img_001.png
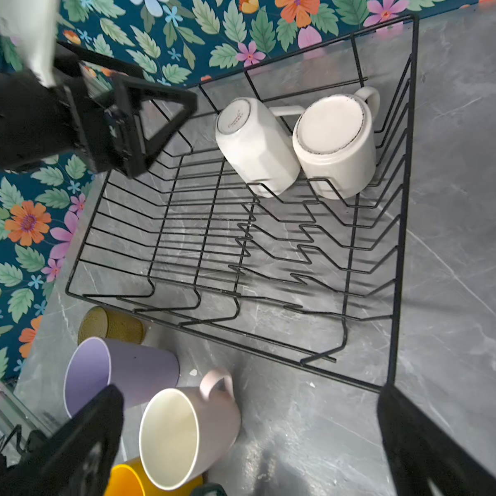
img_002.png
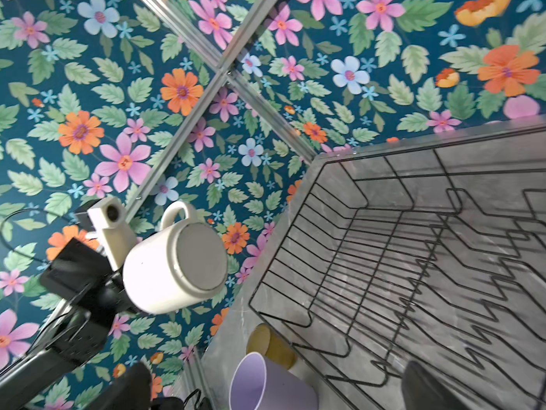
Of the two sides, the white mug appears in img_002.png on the left.
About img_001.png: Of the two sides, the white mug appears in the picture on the left.
